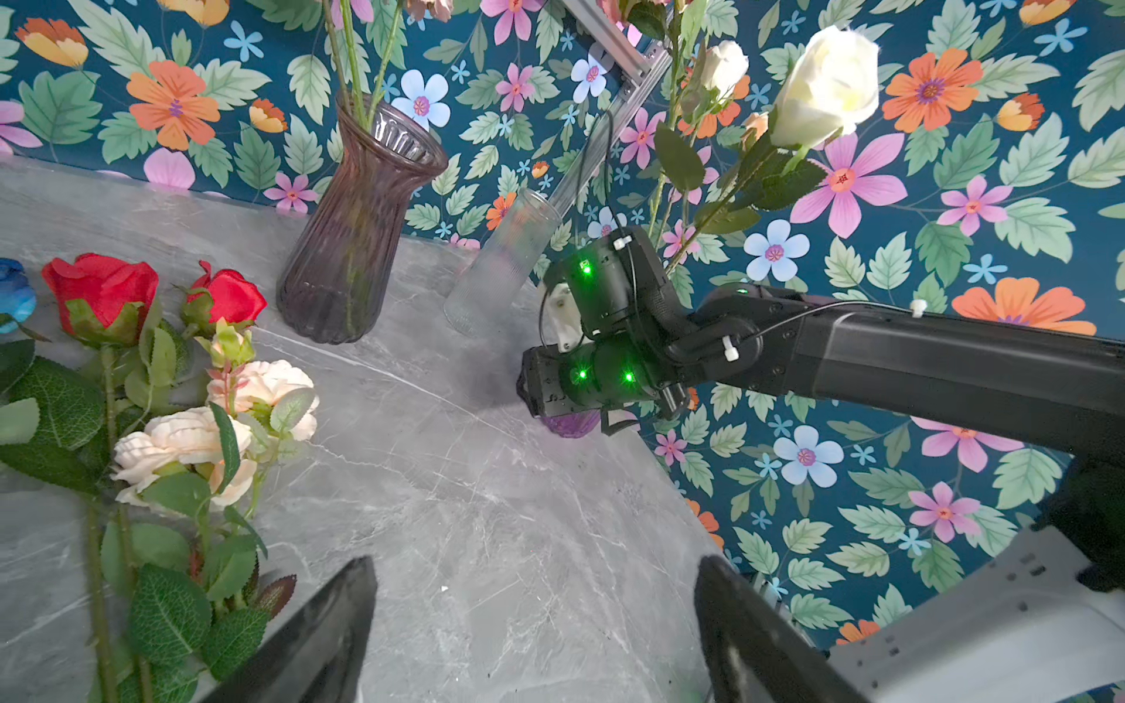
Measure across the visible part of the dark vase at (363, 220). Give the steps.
Physical size ≈ 22.7 cm
Opposite edges: (324, 342), (399, 111)
Apparent size = √((399 − 324)² + (342 − 111)²) = 243 px
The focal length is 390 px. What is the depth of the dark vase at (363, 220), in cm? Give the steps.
Distance = focal length × physical size / apparent size = 390 × 22.7 / 243 = 36.4 cm
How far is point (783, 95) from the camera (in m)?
0.239
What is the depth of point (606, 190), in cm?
77.7
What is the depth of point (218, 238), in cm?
42.8
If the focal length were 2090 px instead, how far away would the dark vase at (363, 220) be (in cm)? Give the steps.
Distance = focal length × physical size / apparent size = 2090 × 22.7 / 243 = 195.2 cm
